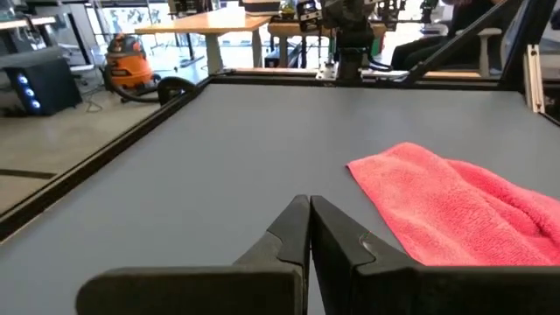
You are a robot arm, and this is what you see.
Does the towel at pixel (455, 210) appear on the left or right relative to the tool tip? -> Right, I think.
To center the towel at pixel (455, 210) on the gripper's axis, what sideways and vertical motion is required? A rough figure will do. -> Move 18 centimeters right and 10 centimeters down.
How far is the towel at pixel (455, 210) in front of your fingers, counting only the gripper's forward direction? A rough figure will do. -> The towel at pixel (455, 210) is 18 centimeters ahead.
